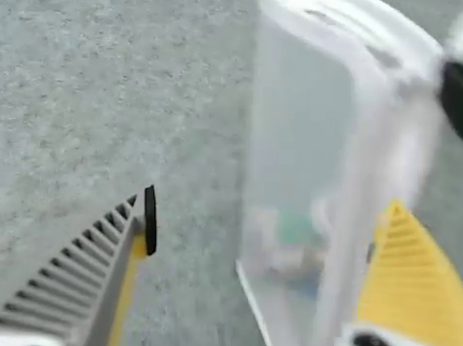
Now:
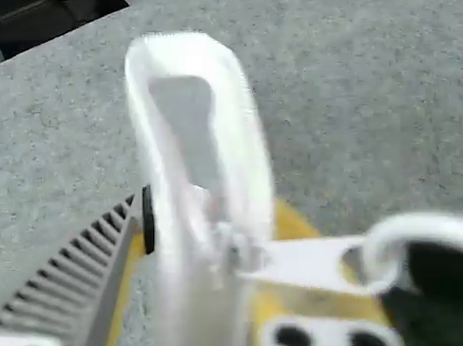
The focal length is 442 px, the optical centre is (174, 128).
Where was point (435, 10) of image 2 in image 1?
out of view
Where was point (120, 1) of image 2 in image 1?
out of view
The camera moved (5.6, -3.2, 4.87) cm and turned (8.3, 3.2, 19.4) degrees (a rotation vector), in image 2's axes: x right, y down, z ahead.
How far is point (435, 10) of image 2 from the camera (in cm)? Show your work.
Same point in image 1: out of view, so can't triangulate
Depth: about 41.5 cm
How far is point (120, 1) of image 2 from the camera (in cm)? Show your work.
Same point in image 1: out of view, so can't triangulate
Depth: about 130.6 cm
